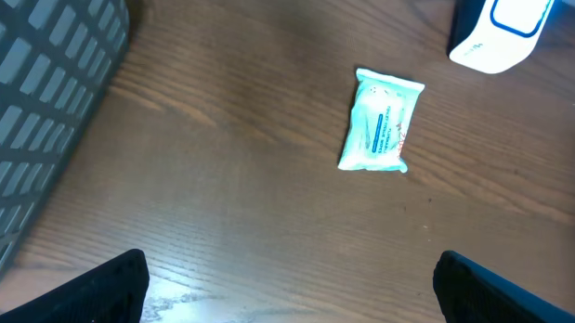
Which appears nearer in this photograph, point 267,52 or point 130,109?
point 130,109

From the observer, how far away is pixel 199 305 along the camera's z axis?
33.2 cm

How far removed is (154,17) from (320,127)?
0.232 metres

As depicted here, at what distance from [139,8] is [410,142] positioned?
371 millimetres

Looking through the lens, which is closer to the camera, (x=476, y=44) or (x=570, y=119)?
(x=476, y=44)

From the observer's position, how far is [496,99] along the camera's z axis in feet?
1.454

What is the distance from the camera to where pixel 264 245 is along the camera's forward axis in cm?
35.3

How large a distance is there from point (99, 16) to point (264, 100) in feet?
0.599

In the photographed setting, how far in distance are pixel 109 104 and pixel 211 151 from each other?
0.120 meters

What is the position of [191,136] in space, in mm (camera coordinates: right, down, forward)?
(-109, -28, 344)

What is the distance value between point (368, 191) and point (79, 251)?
13.09 inches

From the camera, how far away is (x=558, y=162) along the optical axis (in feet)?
1.513

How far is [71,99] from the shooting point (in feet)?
0.795

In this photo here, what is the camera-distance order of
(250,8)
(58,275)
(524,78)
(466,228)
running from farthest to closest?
(524,78)
(466,228)
(250,8)
(58,275)

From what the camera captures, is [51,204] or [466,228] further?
[466,228]

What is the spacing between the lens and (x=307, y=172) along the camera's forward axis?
0.371 m

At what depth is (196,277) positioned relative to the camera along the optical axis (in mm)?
334

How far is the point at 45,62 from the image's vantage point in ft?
0.620

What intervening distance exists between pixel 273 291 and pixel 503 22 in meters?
0.427

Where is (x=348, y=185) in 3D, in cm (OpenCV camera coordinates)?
(7.7, 3.0, 38.1)

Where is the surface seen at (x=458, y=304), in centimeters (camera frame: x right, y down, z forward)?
(4.8, 4.0, 8.4)

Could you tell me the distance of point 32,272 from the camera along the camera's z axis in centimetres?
30.0

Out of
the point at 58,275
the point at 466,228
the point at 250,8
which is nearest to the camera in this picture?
the point at 58,275
